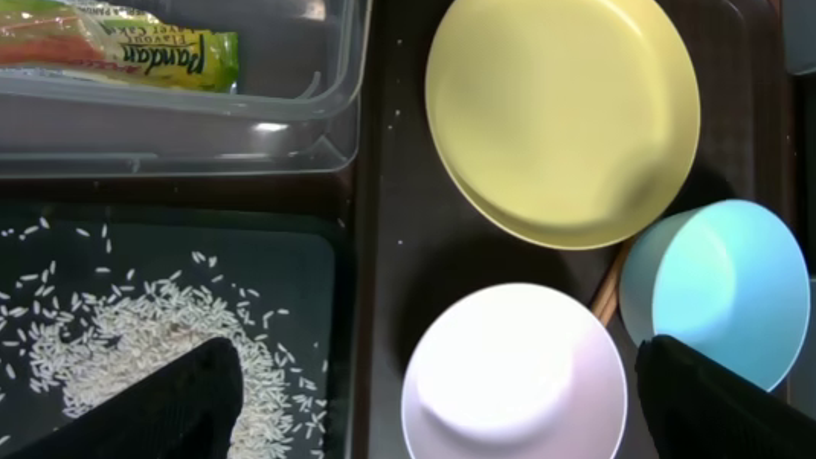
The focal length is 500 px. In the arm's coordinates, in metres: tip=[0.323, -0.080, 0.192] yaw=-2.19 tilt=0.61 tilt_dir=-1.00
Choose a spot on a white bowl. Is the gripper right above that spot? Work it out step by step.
White bowl: pixel (513, 378)
Spot straight below the gripper: (349, 281)
Error right in the picture ~ 0.099 m
Error up in the picture ~ -0.060 m
Picture right, in the arm's axes = (cos(yaw), sin(yaw)) = (cos(-2.19), sin(-2.19)) = (-0.580, -0.814)
Picture up, in the arm's axes = (-sin(yaw), cos(yaw)) = (0.814, -0.580)
Move = error right * picture right + error up * picture up = 0.099 * (-0.580, -0.814) + (-0.060) * (0.814, -0.580) = (-0.106, -0.046) m
New position = tip + move = (0.323, -0.080) + (-0.106, -0.046) = (0.217, -0.126) m
Distance to move = sqrt((-0.106)**2 + (-0.046)**2) = 0.116 m
Lined up (within 0.02 m)? 0.116 >= 0.02, so no
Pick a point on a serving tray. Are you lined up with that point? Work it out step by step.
Serving tray: pixel (403, 218)
Spot straight below the gripper: (349, 281)
Error right in the picture ~ 0.031 m
Error up in the picture ~ 0.037 m
Picture right, in the arm's axes = (cos(yaw), sin(yaw)) = (cos(-2.19), sin(-2.19)) = (-0.580, -0.814)
Picture up, in the arm's axes = (-sin(yaw), cos(yaw)) = (0.814, -0.580)
Move = error right * picture right + error up * picture up = 0.031 * (-0.580, -0.814) + 0.037 * (0.814, -0.580) = (0.012, -0.047) m
New position = tip + move = (0.323, -0.080) + (0.012, -0.047) = (0.335, -0.127) m
Distance to move = sqrt(0.012**2 + (-0.047)**2) = 0.049 m
Lined up (within 0.02 m)? 0.049 >= 0.02, so no
